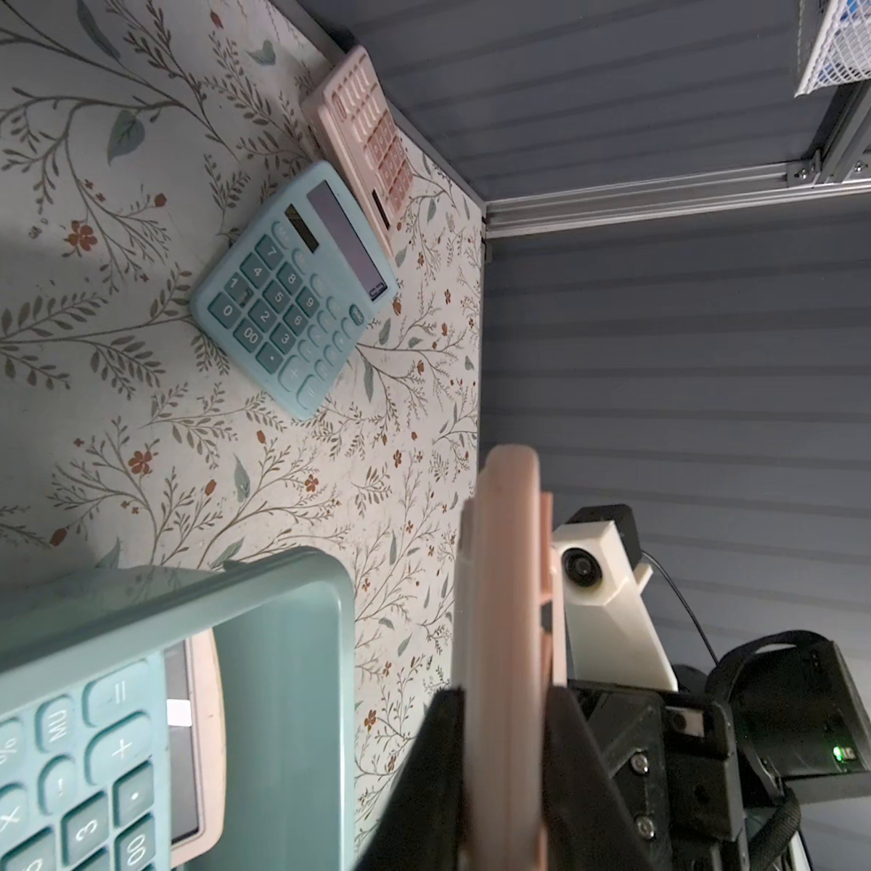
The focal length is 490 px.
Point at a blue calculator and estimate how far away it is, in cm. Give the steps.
Location: (285, 303)
Edges: (241, 367), (364, 215)
Apparent size = √((364 − 241)² + (367 − 215)²) = 196 px
True size ≈ 15.1 cm
Depth = focal length × true size ÷ apparent size = 490 × 15.1 ÷ 196 = 37.8 cm
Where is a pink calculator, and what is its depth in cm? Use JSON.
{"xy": [348, 110], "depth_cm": 39.1}
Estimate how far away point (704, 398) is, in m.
0.680
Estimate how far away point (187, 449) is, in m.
0.304
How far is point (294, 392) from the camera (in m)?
0.368
